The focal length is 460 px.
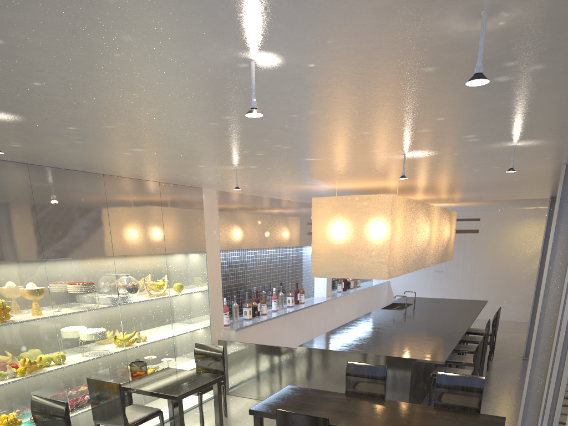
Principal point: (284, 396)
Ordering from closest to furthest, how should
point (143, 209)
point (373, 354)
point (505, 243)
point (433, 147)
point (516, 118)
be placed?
1. point (516, 118)
2. point (433, 147)
3. point (143, 209)
4. point (373, 354)
5. point (505, 243)

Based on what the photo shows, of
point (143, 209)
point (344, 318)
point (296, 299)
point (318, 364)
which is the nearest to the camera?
point (143, 209)

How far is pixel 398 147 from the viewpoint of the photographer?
142 cm

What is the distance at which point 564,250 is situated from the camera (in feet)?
6.29

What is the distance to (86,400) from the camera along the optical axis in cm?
204

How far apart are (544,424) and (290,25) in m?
2.00

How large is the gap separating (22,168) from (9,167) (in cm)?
5

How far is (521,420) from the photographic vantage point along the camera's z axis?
83.8 inches

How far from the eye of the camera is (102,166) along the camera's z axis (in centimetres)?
173

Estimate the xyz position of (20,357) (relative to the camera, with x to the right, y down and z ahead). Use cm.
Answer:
(-100, -15, 173)

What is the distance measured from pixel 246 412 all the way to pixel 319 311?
169 centimetres

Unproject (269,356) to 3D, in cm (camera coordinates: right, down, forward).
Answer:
(-9, -24, 274)

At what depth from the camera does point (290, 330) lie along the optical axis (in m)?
3.59

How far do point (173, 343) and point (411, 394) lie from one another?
1326 mm

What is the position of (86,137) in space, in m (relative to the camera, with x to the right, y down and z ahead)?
(-0.54, -0.70, 1.24)

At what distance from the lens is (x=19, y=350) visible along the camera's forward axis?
1.72 meters

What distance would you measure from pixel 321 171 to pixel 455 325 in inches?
66.2

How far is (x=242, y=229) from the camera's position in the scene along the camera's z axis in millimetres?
2937

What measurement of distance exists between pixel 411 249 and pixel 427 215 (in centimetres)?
45

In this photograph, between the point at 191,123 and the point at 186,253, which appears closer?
the point at 191,123

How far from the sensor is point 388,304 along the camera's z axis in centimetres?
419

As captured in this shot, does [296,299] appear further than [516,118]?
Yes

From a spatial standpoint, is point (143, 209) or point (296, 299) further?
point (296, 299)
